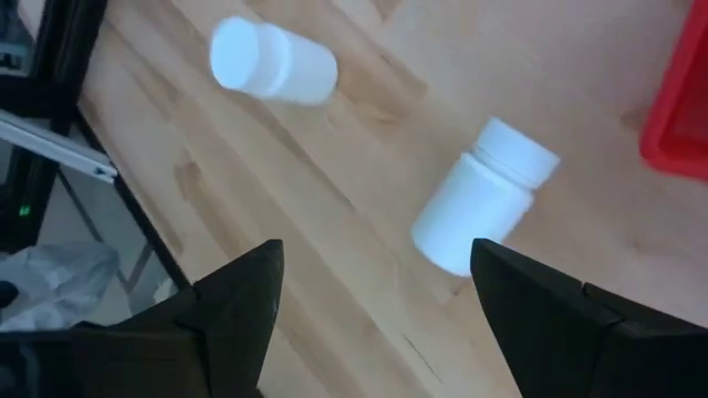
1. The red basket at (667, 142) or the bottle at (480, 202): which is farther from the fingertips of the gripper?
red basket
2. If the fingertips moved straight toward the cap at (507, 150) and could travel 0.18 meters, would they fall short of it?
No
